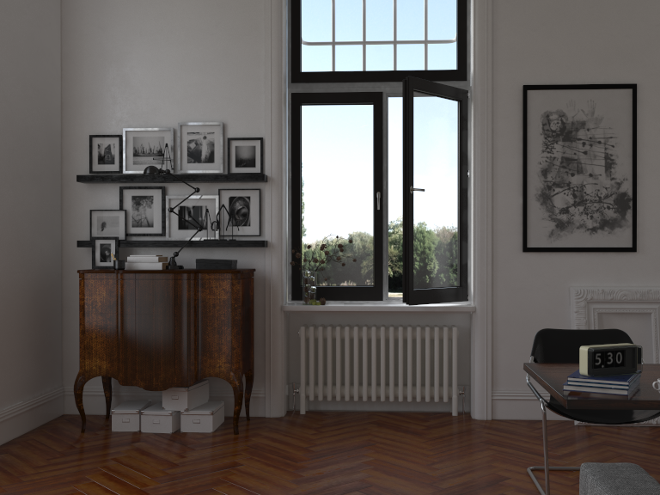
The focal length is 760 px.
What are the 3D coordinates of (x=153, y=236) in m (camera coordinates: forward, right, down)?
(6.27, -1.44, -0.09)

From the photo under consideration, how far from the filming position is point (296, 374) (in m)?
6.56

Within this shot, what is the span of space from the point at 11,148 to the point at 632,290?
15.7 ft

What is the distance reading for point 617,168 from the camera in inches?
234

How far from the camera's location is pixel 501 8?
6047 millimetres

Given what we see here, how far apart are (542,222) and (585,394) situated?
10.0 ft

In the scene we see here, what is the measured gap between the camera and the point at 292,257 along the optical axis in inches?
253

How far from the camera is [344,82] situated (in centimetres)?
641

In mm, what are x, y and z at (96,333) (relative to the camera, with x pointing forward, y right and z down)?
(5650, -1715, 630)

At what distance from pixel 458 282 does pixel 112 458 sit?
299 cm

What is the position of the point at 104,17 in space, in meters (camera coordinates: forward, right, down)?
(6.32, -1.84, -1.88)

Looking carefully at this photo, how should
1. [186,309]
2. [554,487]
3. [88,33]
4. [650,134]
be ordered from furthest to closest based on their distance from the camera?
[88,33]
[650,134]
[186,309]
[554,487]

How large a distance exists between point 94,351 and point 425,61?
3.52 meters

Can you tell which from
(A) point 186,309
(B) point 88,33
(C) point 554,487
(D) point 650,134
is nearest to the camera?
(C) point 554,487

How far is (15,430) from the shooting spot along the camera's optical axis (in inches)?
217

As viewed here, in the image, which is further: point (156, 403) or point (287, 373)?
point (287, 373)

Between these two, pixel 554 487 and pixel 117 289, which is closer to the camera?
pixel 554 487

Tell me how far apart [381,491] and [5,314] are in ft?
9.75

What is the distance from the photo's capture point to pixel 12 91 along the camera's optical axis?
5.55 metres

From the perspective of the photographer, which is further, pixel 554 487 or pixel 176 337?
pixel 176 337

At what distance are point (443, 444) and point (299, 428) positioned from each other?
1.15 meters

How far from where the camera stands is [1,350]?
5.37 m

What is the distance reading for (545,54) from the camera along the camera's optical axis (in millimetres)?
6016
